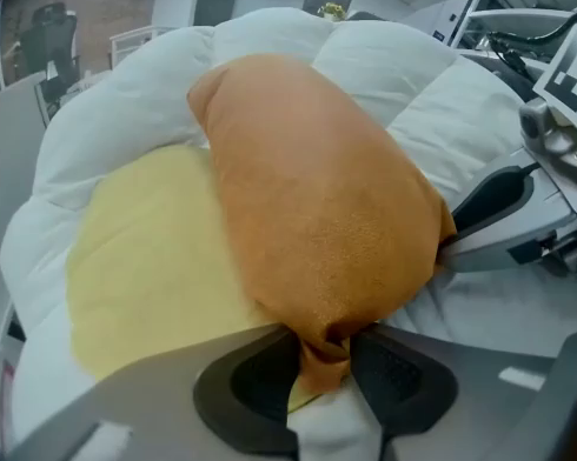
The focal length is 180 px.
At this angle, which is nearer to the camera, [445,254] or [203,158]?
[445,254]

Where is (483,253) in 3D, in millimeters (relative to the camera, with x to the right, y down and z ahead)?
(127, 15, 74)

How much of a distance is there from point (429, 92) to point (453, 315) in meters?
0.301

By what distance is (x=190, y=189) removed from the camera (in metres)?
0.187

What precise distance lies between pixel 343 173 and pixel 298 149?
0.030 metres

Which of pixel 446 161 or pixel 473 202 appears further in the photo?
pixel 446 161

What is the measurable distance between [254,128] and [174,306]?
135 millimetres

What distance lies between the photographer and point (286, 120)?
102 mm

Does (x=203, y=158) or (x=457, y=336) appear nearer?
(x=457, y=336)

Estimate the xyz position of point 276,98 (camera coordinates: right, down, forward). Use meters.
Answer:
(-0.012, -0.090, 0.107)

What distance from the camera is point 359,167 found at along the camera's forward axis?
3.57 inches

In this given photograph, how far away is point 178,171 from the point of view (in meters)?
0.205

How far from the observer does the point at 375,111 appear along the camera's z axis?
211 millimetres

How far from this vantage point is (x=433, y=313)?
12.1cm

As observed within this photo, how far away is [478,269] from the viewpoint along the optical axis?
8.0 cm

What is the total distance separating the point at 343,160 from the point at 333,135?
0.056 ft

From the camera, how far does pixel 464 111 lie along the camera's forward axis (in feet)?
0.452

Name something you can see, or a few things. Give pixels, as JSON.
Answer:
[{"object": "orange fabric", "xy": [310, 201]}]
